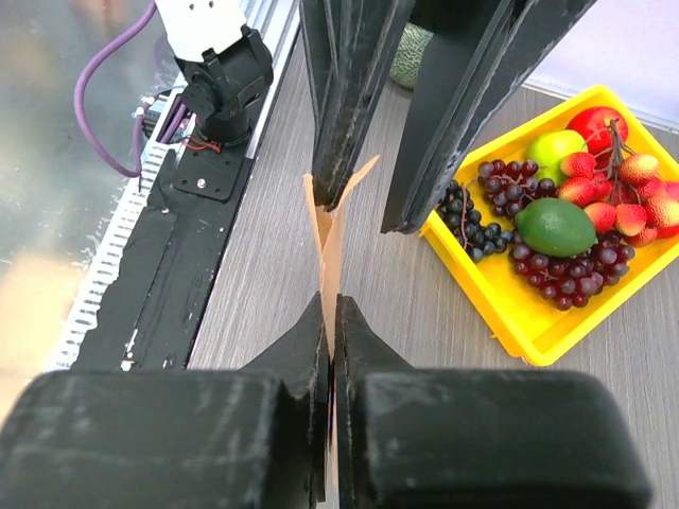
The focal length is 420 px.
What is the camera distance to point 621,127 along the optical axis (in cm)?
55.5

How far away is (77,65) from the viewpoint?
1.727 feet

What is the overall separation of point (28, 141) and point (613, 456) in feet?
2.003

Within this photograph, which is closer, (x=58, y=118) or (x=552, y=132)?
(x=58, y=118)

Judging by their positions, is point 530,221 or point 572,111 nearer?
point 530,221

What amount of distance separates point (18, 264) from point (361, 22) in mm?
483

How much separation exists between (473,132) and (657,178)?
52.0 centimetres

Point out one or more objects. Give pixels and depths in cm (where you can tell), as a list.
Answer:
- black rail (181, 244): 46.9 cm
- yellow fruit tray (530, 330)

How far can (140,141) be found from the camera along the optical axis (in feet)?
1.650

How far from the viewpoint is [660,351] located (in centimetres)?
53.1

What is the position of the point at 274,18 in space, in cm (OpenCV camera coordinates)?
(-9.9, -35.0, 61.2)

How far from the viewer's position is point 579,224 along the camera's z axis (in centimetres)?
46.1

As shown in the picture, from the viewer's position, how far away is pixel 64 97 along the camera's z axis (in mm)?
508

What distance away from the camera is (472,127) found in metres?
0.119

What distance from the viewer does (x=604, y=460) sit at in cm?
3.0

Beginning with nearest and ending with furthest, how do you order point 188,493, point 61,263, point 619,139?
point 188,493 → point 61,263 → point 619,139

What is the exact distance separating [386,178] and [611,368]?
369mm

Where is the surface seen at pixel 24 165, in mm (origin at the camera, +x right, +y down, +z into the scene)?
(-361, -101, 469)
